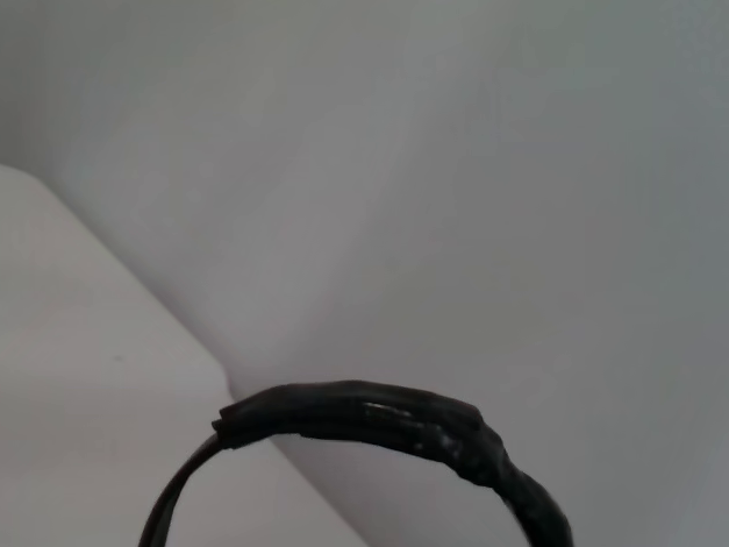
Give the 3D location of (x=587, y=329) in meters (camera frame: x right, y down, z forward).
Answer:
(0.133, 0.034, 0.419)

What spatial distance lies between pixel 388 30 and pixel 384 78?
0.038 meters

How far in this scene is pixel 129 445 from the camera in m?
0.412

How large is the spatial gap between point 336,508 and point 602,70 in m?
0.342

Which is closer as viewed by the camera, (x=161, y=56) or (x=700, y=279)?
(x=700, y=279)

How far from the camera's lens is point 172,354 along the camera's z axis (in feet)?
1.813

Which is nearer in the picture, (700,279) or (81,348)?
(700,279)

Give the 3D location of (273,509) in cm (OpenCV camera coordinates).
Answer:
(-5.5, 14.2, 42.8)

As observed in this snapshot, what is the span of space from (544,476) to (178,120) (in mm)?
474

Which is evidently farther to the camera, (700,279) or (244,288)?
(244,288)

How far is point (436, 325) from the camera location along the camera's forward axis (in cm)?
48.1

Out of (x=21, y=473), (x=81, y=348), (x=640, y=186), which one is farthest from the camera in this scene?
(x=81, y=348)

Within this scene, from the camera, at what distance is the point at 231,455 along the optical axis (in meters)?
0.460

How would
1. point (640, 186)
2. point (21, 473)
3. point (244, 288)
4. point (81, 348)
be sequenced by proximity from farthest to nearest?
point (244, 288)
point (81, 348)
point (640, 186)
point (21, 473)

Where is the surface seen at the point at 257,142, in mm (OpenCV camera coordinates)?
(-94, -115, 618)

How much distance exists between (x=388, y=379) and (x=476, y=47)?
0.242 m

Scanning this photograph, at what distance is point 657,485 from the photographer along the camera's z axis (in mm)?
385

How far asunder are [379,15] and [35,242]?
35.3 cm

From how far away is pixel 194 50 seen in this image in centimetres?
68.6

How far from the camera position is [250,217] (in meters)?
0.609

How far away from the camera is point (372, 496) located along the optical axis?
0.488 meters

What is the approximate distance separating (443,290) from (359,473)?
5.61 inches

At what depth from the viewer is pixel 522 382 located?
0.439 m
